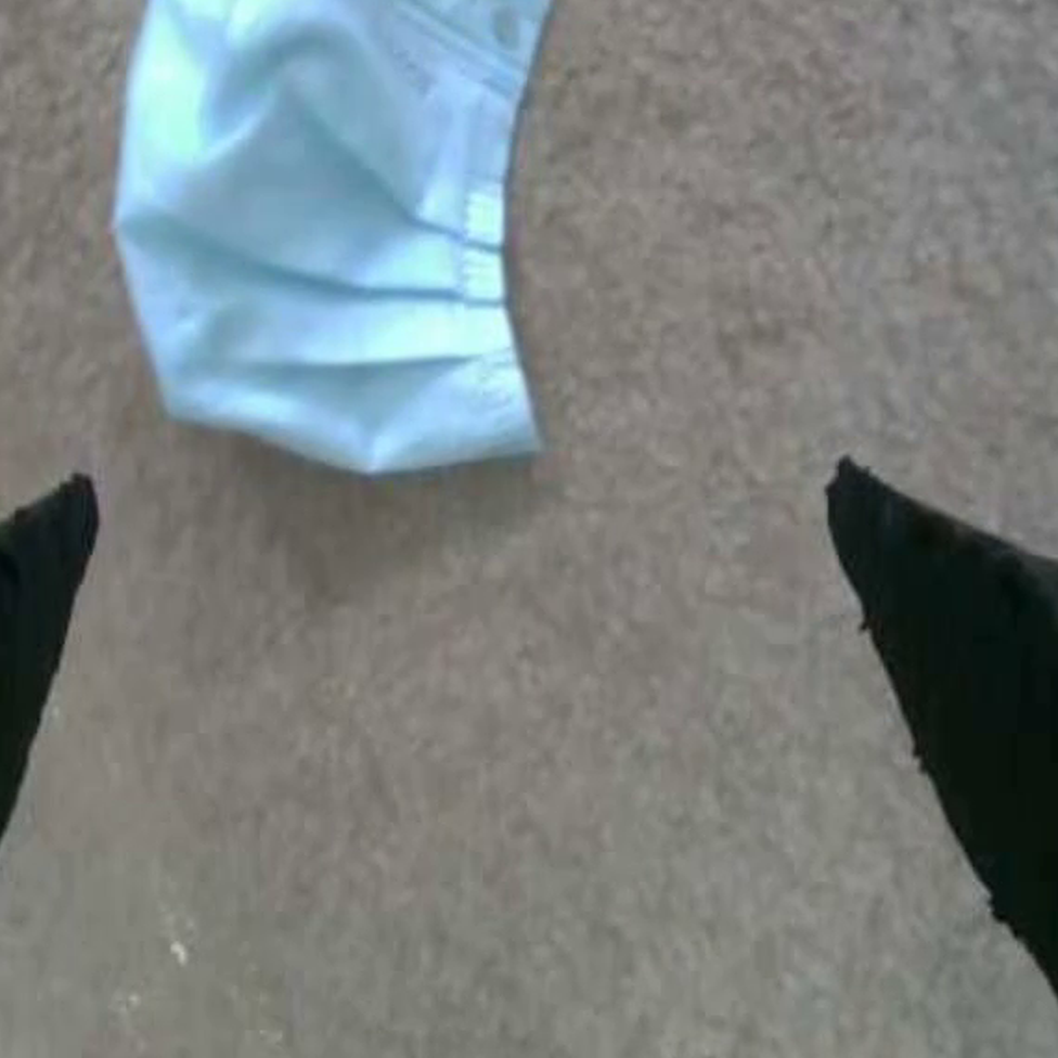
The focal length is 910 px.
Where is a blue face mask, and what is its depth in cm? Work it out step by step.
Position in the image: (336, 193)
Opposite edges: (121, 147), (511, 160)
Size in pixels = sqrt((511 - 121)^2 + (160 - 147)^2) = 390 px
Physical size: about 7.8 cm
Depth = focal length * physical size / size in pixels = 910 * 7.8 / 390 = 18.2 cm
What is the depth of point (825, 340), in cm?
17.7
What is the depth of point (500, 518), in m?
0.20
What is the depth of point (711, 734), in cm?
18.6
